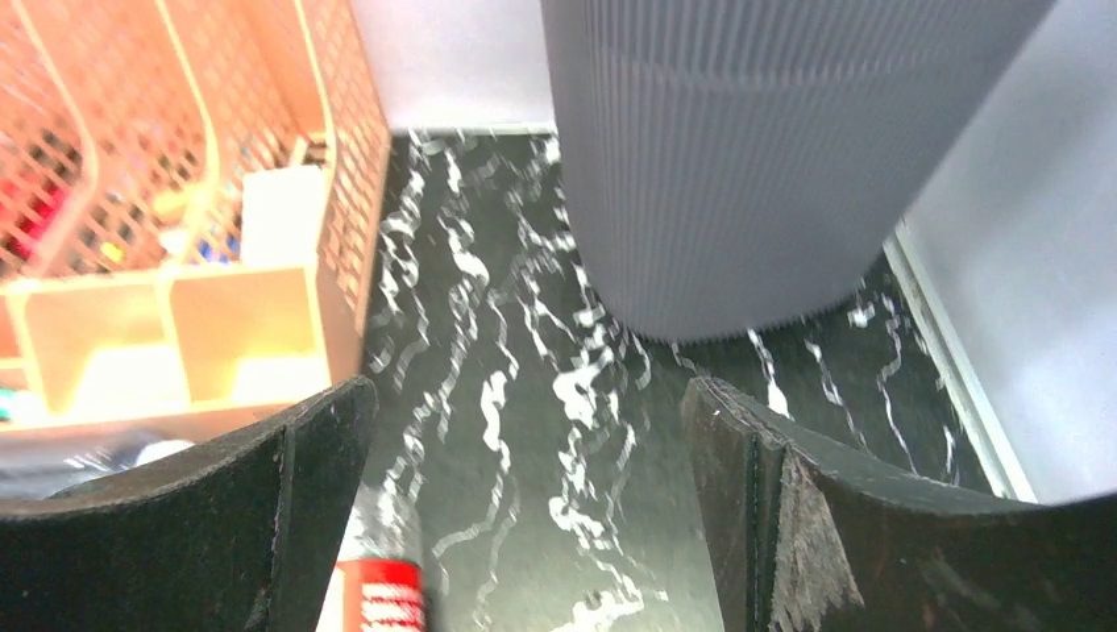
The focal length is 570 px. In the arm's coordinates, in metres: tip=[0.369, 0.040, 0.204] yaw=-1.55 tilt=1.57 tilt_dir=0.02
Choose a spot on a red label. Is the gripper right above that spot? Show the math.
Red label: at (382, 589)
Where the gripper would land: (564, 587)
Offset right in the image ≈ -0.075 m
Offset up in the image ≈ -0.013 m
Image right, in the arm's axes = (cos(yaw), sin(yaw)) = (cos(-1.55), sin(-1.55)) = (0.021, -1.000)
Image up, in the arm's axes = (-sin(yaw), cos(yaw)) = (1.000, 0.021)
Move = offset right × image right + offset up × image up = -0.075 × (0.021, -1.000) + (-0.013) × (1.000, 0.021) = (-0.015, 0.075) m
Goal = tip + move = (0.369, 0.040) + (-0.015, 0.075) = (0.354, 0.115) m
Distance to move = √((-0.015)² + 0.075²) = 0.076 m
Lined up (within 0.02 m)? 0.076 ≥ 0.02, so no
